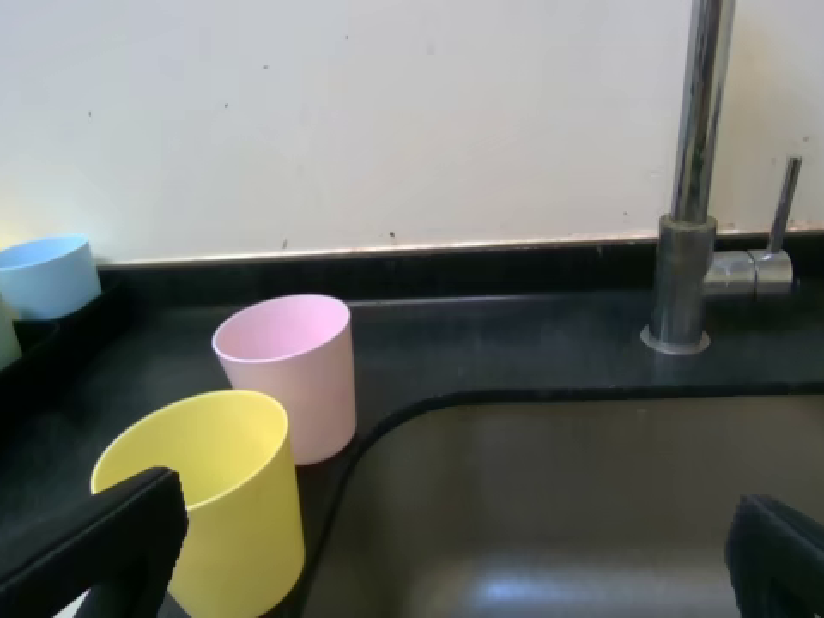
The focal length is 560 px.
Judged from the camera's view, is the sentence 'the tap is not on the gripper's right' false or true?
False
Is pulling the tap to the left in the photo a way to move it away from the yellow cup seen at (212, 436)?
No
